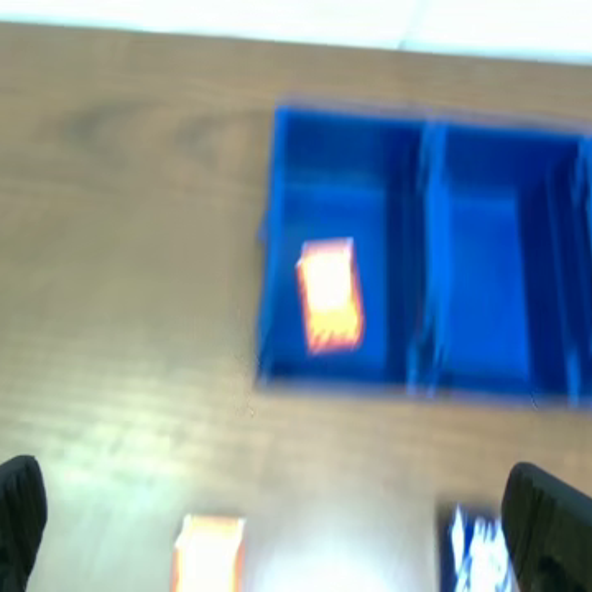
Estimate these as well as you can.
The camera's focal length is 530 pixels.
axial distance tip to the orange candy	23.0 centimeters
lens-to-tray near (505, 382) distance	35.2 centimeters
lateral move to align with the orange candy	Right by 2.3 centimeters
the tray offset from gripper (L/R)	Right by 14.6 centimeters
